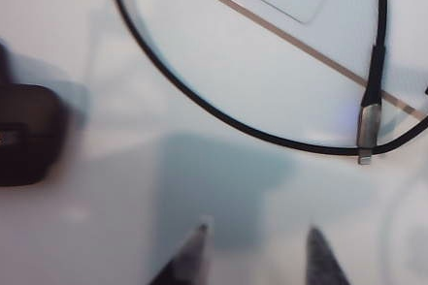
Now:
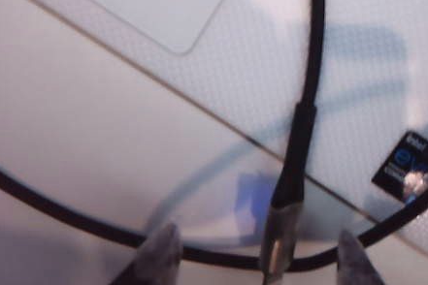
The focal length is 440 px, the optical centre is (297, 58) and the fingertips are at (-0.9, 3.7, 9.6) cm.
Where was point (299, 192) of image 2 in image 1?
[377, 97]
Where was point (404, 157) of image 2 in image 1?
out of view
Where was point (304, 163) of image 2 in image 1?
[379, 80]
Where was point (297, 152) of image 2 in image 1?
[374, 73]
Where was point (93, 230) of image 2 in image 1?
[255, 134]
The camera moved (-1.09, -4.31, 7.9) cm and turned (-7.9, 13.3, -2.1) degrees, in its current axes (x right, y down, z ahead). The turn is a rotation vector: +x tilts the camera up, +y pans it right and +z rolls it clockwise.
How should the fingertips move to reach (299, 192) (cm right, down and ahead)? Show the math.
In image 1: (377, 97)
Lens distortion: small
Without the rotation = (377, 97) rotated by (7.9, -13.3, 2.1) degrees = (273, 37)
Parallax in y = 37 - 192 = -155 px
Pixels from centre = 37 - 58 = -21 px
Depth = (focal length * move down - pixels from centre * move ahead) / parallax = (440 * (-4.31) - (-21) * 7.9) / (-155) = (-1896.4 - (-165.9)) / (-155) = -1730.5 / (-155) = 11.2 cm
Right of the camera = (x - centre x) * depth / focal length = (299 - 297) * 11.2 / 440 = 0.1 cm
Down from the camera = (y - centre y) * depth / focal length = (192 - 58) * 11.2 / 440 = 3.4 cm
Offset = (right, down, depth) - fingertips = (0.1, 3.4, 11.2) - (-0.9, 3.7, 9.6) = (1.0, -0.3, 1.6) cm
Between the fingers? no
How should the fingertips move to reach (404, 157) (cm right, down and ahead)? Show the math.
In image 1: out of view, so can't triangulate
Depth: about 11.8 cm
Right of the camera = (x - centre x) * depth / focal length = (404 - 297) * 11.8 / 440 = 2.9 cm
Down from the camera = (y - centre y) * depth / focal length = (157 - 58) * 11.8 / 440 = 2.7 cm
Offset = (right, down, depth) - fingertips = (2.9, 2.7, 11.8) - (-0.9, 3.7, 9.6) = (3.8, -1.0, 2.2) cm
Between the fingers? no
